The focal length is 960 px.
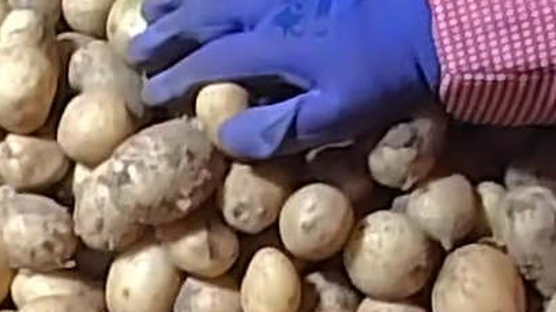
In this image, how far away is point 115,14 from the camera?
0.538m

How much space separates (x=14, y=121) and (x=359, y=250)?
19.4 cm

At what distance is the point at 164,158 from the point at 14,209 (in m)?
0.095

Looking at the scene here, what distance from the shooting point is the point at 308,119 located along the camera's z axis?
0.476m

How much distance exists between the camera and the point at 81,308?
0.485 meters

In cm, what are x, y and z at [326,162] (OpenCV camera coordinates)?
(2.4, 0.4, 51.0)

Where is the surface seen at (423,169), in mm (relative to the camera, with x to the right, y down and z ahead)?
(72, 7, 501)

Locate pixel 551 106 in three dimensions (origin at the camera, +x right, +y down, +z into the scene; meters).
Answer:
(0.126, -0.022, 0.472)

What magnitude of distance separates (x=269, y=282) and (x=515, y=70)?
15.5 centimetres

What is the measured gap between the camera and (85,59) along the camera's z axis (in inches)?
21.56

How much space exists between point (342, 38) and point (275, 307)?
138 millimetres

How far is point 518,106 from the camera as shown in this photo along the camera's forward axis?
475 millimetres

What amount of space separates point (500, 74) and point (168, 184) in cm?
16.1

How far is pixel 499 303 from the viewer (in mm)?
483

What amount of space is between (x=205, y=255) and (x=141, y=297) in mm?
49

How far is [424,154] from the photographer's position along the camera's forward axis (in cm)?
49.7

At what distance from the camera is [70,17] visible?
584 millimetres

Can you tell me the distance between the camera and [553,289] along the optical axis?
1.640 feet
